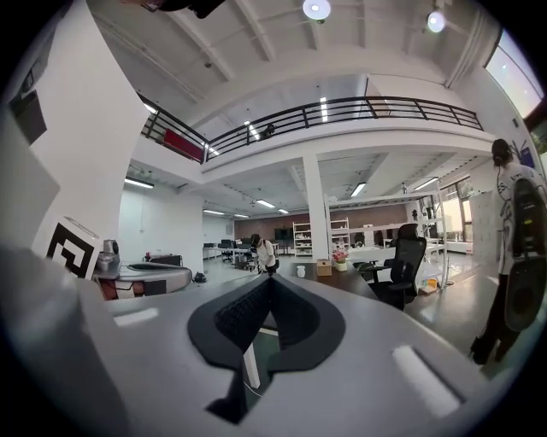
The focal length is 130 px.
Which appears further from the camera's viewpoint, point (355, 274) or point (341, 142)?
point (341, 142)

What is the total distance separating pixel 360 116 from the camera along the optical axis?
71.03 inches

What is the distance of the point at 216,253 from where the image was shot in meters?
6.367

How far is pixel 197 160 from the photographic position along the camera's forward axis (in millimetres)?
2705

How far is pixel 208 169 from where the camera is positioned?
2461mm

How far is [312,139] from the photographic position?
176.3cm

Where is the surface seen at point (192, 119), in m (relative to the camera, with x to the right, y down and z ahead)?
(-2.682, -3.226, 3.310)

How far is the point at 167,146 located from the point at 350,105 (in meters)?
3.700

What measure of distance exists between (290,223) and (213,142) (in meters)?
4.572

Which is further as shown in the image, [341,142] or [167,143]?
[167,143]

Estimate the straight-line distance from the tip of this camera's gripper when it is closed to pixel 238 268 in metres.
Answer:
5.163

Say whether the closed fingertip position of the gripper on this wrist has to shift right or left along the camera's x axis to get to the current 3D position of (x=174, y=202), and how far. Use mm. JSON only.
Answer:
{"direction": "left", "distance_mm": 2737}

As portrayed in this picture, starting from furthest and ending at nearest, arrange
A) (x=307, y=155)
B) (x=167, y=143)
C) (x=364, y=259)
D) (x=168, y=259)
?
(x=168, y=259), (x=167, y=143), (x=307, y=155), (x=364, y=259)

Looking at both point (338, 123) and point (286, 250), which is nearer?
point (338, 123)

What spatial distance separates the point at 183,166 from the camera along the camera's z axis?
223.6cm

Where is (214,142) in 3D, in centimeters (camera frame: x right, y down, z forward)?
(-147.9, -184.4, 283.9)

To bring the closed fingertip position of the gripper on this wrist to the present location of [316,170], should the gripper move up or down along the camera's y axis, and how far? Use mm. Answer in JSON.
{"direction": "up", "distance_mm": 684}

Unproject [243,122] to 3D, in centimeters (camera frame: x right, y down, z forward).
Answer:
(-131.6, -415.5, 497.3)

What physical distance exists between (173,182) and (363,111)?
4429mm

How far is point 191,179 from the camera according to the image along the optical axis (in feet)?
7.815

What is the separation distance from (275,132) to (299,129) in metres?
0.582

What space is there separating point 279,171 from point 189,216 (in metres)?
2.962

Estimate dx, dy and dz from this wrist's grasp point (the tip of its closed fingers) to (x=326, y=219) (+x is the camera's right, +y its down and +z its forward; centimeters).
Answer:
(74.6, 1.6, 155.6)

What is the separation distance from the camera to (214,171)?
2445 mm

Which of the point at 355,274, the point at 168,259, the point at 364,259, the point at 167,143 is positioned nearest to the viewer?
the point at 355,274

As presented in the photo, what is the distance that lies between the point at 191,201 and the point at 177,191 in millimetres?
524

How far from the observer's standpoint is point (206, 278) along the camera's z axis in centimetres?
336.1
